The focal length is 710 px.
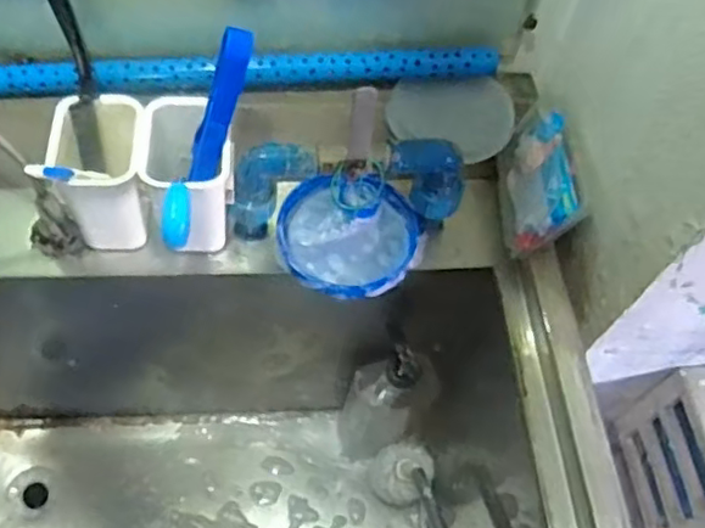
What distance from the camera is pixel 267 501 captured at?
0.90 meters

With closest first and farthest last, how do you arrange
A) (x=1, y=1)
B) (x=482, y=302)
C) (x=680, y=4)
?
(x=680, y=4) < (x=1, y=1) < (x=482, y=302)

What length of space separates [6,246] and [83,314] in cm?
36.8

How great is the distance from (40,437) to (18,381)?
0.09m

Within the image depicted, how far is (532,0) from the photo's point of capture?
62.8 cm

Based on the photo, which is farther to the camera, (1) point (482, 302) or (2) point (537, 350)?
(1) point (482, 302)

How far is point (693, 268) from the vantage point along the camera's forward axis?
0.54 metres

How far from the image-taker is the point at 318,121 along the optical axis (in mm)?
649

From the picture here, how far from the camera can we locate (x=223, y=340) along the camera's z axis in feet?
3.20

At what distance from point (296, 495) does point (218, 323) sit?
25.5cm

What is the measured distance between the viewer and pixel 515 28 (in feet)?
2.13

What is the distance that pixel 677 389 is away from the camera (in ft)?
2.33

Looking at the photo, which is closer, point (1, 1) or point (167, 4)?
point (1, 1)

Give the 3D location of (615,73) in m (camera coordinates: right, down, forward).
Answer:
(0.203, -0.148, 0.589)

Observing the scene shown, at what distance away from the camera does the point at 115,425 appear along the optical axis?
932 mm

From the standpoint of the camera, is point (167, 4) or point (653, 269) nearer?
point (653, 269)

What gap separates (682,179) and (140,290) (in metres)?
0.70

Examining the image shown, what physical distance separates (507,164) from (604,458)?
26.5cm

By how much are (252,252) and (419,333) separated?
0.26 meters

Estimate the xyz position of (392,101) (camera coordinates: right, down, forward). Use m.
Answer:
(0.035, -0.146, 0.659)

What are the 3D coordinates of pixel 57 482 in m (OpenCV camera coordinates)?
(-0.382, 0.284, 0.883)

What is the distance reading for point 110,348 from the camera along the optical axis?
38.02 inches

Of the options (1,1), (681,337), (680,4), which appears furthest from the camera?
(681,337)
